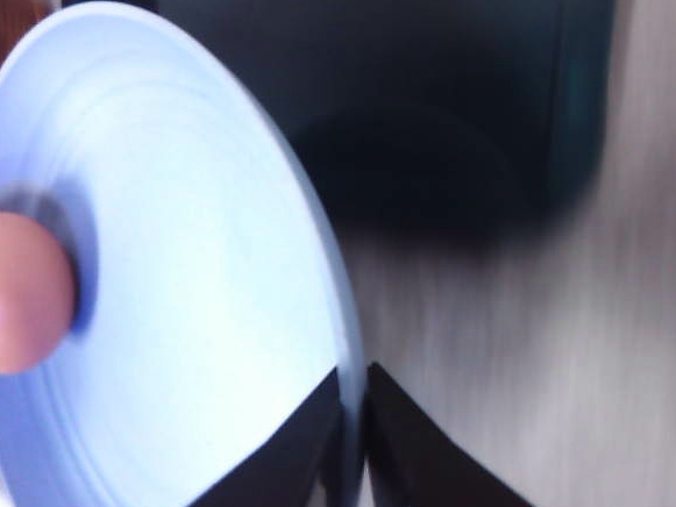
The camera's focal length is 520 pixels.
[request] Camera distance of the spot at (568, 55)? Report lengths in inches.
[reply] Around 5.5 inches.
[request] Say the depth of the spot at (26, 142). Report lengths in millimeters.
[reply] It's roughly 186 millimeters from the lens.
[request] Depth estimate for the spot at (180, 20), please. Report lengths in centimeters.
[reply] Roughly 23.4 centimeters.
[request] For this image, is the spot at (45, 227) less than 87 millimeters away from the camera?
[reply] No
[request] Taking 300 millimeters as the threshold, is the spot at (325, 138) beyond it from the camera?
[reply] No
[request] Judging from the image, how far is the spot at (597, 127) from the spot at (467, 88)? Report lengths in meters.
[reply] Best guess: 0.040 meters.
